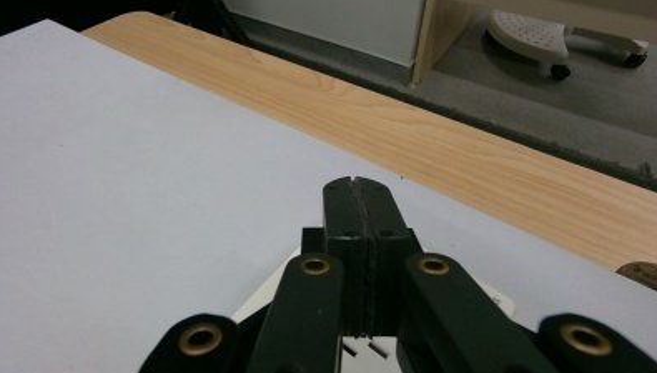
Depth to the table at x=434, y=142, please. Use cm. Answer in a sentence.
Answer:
The table at x=434, y=142 is at a depth of 27.0 cm.
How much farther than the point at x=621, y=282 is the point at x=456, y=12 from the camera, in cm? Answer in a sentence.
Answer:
Depth-wise, the point at x=456, y=12 exceeds the point at x=621, y=282 by 124.6 cm.
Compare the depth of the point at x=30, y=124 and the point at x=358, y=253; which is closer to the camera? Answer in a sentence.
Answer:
From the camera's viewpoint, the closer of the point at x=30, y=124 and the point at x=358, y=253 is the point at x=358, y=253.
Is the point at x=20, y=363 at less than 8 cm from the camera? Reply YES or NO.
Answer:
NO
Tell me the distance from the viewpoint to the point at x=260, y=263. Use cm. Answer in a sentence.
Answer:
The distance between the lens and the point at x=260, y=263 is 18.0 cm.
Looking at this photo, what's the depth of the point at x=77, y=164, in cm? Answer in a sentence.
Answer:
The distance from the camera to the point at x=77, y=164 is 22.7 cm.
